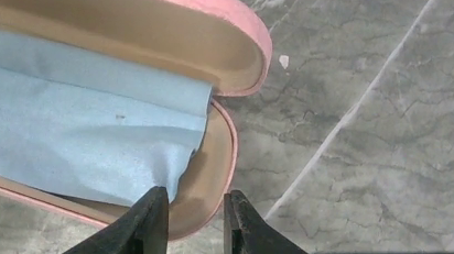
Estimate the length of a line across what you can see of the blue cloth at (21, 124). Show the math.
Real size ~ 5.4 cm
Opposite edges: (7, 177), (44, 40)
Size in pixels = sqrt((44 - 7)**2 + (177 - 40)**2) = 142 px
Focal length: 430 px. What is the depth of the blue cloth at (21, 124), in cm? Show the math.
Distance from the camera = focal length * real size / size in pixels = 430 * 5.4 / 142 = 16.4 cm
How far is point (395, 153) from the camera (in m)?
0.175
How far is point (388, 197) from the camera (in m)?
0.177
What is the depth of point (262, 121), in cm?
17.9
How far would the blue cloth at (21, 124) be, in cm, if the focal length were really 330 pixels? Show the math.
Distance from the camera = focal length * real size / size in pixels = 330 * 5.4 / 142 = 12.5 cm
